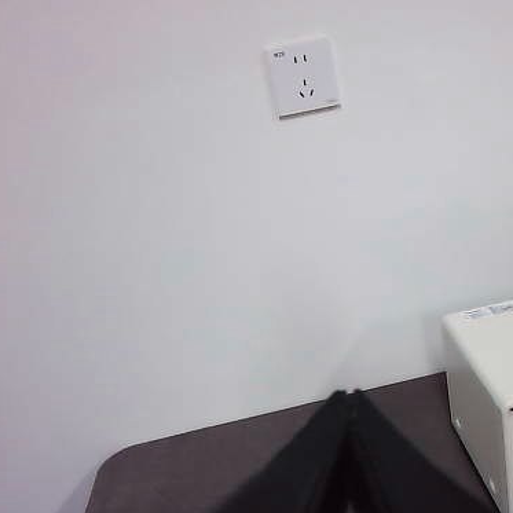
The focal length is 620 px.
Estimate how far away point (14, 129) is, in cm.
79.9
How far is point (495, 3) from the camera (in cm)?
83.7
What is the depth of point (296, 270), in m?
0.942
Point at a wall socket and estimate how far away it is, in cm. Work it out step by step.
Location: (303, 77)
Endpoints: (268, 84), (336, 70)
Size in pixels = sqrt((336 - 268)**2 + (84 - 70)**2) = 69 px
Actual size ~ 9.3 cm
Distance from the camera = focal length * actual size / size in pixels = 620 * 9.3 / 69 = 83.6 cm
